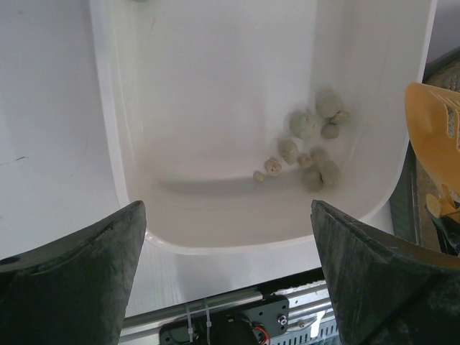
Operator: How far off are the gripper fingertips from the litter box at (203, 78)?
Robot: 21.2 centimetres
